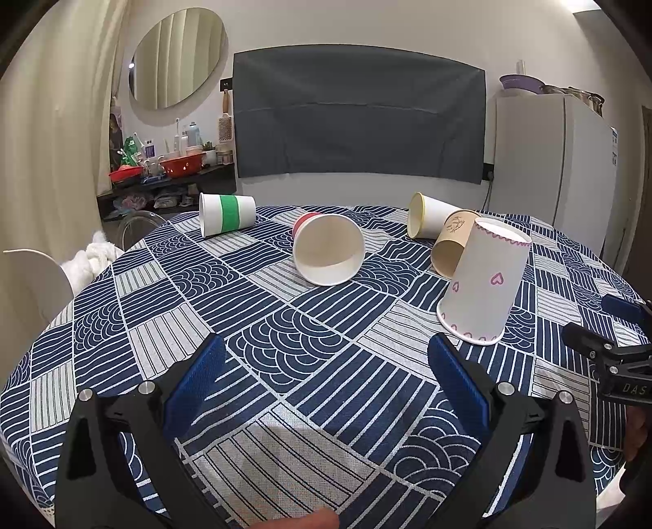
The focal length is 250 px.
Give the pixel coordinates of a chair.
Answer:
[29,280]

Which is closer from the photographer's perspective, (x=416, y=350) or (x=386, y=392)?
(x=386, y=392)

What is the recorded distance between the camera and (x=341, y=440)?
11.7 centimetres

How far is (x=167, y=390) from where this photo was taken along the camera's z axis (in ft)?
0.202

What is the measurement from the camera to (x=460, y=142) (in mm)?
942

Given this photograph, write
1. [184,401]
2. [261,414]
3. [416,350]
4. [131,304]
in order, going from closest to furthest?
[184,401]
[261,414]
[416,350]
[131,304]

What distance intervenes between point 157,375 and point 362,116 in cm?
108.0

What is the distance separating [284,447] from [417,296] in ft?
0.617

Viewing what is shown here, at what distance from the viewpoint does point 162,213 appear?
0.835 meters

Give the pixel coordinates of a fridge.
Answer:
(554,162)

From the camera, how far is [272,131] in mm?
950

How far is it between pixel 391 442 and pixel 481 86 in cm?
138.0

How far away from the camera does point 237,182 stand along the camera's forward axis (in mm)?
1059

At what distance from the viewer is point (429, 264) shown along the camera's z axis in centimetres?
30.3

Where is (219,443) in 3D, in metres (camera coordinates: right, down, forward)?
(-0.061, 0.104, 0.108)

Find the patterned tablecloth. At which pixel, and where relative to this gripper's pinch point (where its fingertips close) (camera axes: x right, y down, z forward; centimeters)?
(285, 366), offset (-2.8, 3.7, 3.7)

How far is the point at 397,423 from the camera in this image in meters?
0.124

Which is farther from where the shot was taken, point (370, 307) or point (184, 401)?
point (370, 307)

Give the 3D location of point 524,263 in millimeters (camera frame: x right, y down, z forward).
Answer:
(155, -1, 150)

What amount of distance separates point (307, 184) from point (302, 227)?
88.7cm
